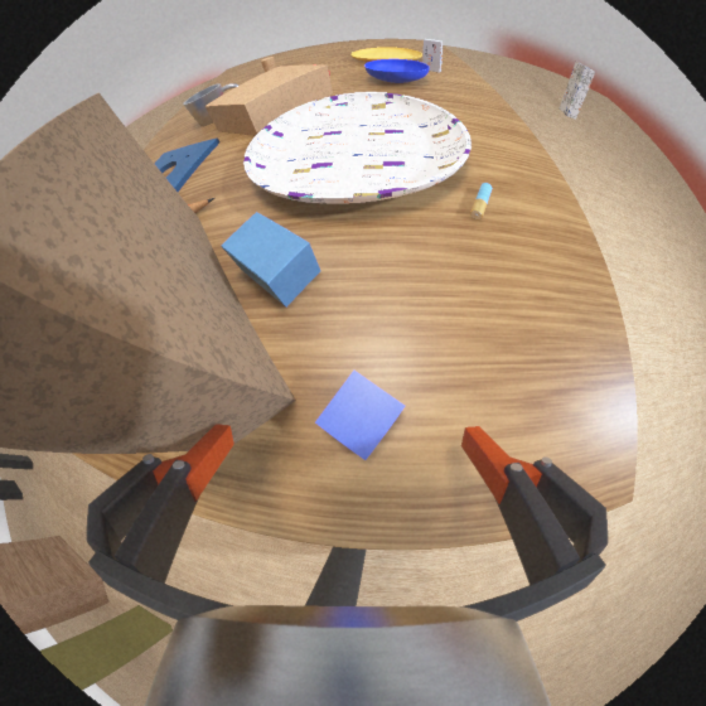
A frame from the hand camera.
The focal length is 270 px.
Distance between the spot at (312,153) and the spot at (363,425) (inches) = 10.6 inches
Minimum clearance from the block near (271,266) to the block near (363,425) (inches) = 2.8 inches
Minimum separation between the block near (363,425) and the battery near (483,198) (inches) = 6.2 inches
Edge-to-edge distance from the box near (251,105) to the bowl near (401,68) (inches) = 2.7 inches
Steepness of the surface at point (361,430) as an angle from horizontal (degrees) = 0 degrees
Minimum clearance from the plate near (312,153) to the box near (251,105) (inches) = 1.3 inches
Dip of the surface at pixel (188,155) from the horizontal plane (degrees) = 0 degrees
